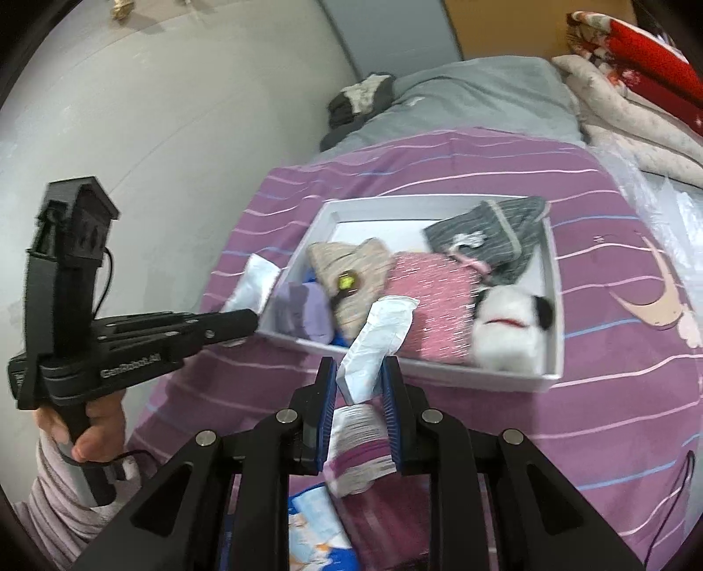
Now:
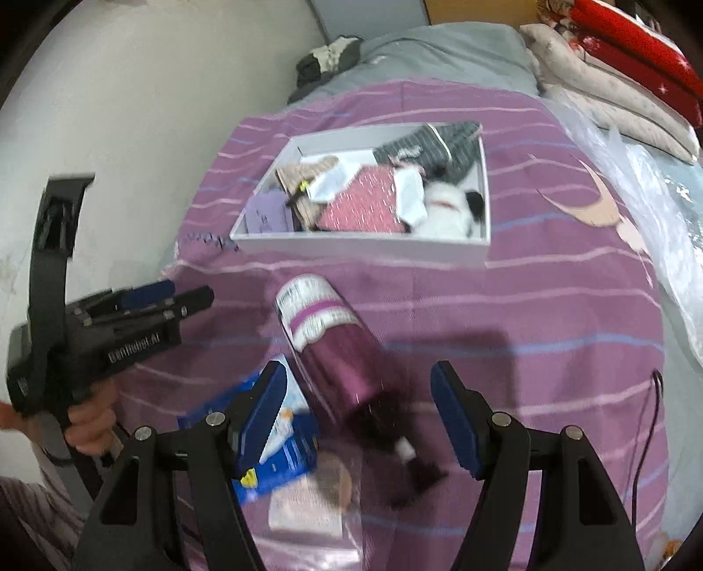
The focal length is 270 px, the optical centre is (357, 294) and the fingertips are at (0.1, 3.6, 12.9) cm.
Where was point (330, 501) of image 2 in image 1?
out of view
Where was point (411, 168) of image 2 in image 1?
[471, 265]
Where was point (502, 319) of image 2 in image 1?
[561, 458]
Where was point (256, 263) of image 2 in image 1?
[289, 366]
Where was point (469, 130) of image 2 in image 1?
[536, 210]
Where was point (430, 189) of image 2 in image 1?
[495, 299]
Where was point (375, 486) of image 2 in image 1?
out of view
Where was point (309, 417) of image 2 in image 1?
[349, 553]
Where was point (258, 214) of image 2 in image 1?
[290, 307]
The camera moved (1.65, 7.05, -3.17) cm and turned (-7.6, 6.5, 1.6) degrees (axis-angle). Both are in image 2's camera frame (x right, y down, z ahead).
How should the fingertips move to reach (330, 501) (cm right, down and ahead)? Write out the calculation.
Same point in image 1: out of view, so can't triangulate
Depth ≈ 12.6 cm
Right of the camera ≈ -1.6 cm
Down from the camera ≈ 12.3 cm
From the fingertips = (right, down, depth) − fingertips = (-1.6, 12.3, 12.6) − (0.1, 3.6, 12.9) = (-1.7, 8.7, -0.3) cm
Between the fingers? no
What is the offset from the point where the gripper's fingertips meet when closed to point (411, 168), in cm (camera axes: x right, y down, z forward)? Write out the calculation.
Same point in image 1: (471, 265)
Lens distortion: too large to triangulate
Depth ≈ 23.7 cm
Right of the camera ≈ 5.2 cm
Down from the camera ≈ -12.2 cm
From the fingertips = (right, down, depth) − fingertips = (5.2, -12.2, 23.7) − (0.1, 3.6, 12.9) = (5.1, -15.8, 10.8) cm
Between the fingers? no
